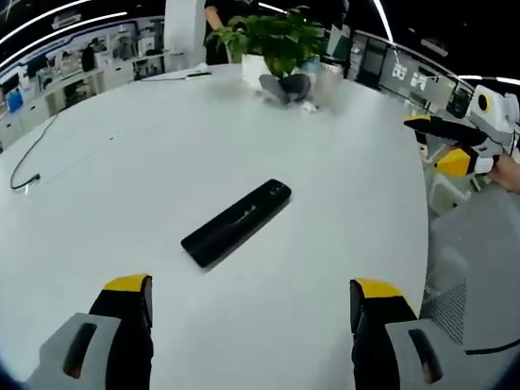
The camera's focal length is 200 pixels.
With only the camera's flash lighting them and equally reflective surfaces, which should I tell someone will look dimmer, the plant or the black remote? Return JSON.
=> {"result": "the plant"}
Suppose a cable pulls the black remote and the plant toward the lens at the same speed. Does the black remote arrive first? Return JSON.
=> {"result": "yes"}
